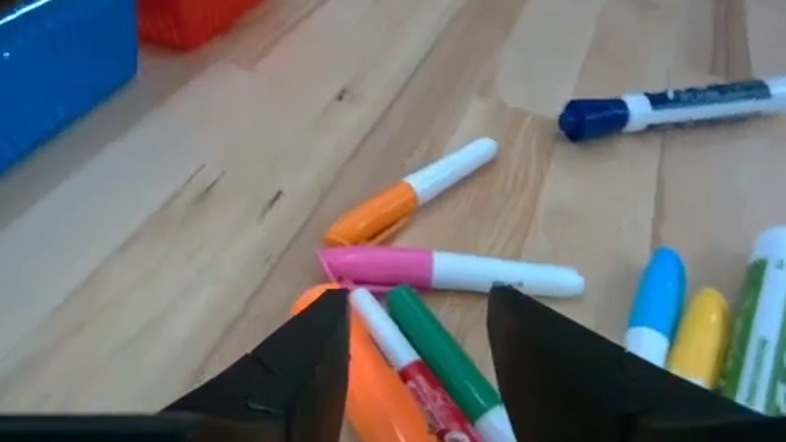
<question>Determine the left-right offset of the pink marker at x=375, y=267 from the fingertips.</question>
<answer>Best guess: 11 millimeters to the left.</answer>
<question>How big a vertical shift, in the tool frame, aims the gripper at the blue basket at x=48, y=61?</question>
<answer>Target offset 47 millimeters up.</answer>
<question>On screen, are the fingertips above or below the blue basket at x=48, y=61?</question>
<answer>In the image, the fingertips are below the blue basket at x=48, y=61.</answer>
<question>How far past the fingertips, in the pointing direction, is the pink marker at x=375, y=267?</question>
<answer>Around 55 millimeters to go.</answer>
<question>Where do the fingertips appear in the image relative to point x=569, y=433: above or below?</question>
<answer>The fingertips appear above point x=569, y=433 in the image.</answer>
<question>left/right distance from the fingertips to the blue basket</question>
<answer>Looks like 138 millimeters to the left.</answer>
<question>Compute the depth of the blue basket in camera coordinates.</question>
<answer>It's 198 millimeters away.</answer>
